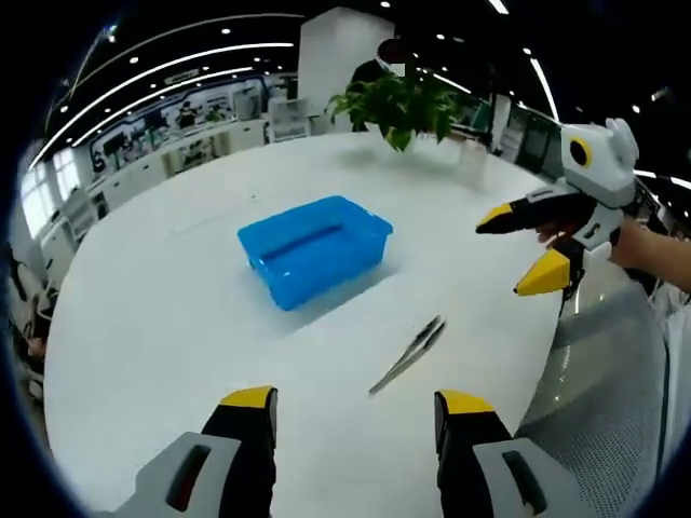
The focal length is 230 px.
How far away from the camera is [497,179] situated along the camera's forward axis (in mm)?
730

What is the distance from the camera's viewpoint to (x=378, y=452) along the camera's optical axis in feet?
0.49

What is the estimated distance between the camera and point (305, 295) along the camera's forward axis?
24.6 centimetres

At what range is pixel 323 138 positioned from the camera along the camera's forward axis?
0.91 meters

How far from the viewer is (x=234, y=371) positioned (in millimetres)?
187

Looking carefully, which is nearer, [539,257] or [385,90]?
[539,257]

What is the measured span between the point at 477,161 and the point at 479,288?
0.45 m

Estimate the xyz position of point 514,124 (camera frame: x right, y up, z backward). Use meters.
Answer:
(3.705, 3.721, -3.483)

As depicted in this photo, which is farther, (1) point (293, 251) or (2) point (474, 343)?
(1) point (293, 251)

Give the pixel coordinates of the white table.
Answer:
(163,325)

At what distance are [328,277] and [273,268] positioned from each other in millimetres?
82

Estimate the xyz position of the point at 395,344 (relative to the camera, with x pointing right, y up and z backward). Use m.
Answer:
(0.038, -0.065, -0.225)

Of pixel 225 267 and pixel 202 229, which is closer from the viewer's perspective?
pixel 225 267

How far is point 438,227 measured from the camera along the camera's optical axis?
0.39 meters

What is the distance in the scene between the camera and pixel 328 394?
0.18 meters

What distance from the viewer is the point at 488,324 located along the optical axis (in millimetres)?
248

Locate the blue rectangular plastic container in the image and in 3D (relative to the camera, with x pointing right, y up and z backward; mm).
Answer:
(325, 275), at (-36, 6, -251)

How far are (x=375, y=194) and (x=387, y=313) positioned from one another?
307 mm

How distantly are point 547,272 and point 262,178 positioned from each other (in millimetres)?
615
